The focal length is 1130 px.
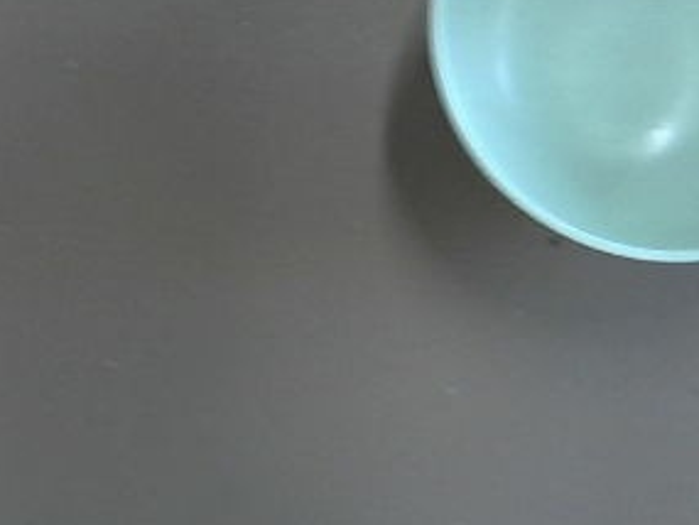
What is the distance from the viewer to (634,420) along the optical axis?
0.377 m

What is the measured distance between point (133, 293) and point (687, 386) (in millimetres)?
181

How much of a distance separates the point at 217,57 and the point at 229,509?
146 mm

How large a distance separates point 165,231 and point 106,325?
36 mm

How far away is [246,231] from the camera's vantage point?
37.0 cm

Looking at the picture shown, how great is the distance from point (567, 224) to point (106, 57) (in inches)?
6.26

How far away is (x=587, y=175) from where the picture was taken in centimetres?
35.9

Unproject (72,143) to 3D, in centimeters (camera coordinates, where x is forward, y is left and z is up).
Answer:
(36.7, 9.1, 3.9)

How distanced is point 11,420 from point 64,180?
7.9 centimetres

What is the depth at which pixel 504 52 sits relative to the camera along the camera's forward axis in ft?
1.177

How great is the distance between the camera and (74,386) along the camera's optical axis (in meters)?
0.368

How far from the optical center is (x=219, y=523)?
0.371 m

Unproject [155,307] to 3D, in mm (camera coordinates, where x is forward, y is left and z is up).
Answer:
(369, 63, -15)

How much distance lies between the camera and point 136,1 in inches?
14.46

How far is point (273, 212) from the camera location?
370mm

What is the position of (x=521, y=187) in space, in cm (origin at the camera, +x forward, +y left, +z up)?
(32.4, -4.8, 2.1)

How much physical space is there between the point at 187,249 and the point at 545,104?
4.90 inches

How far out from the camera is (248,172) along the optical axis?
37.0 centimetres
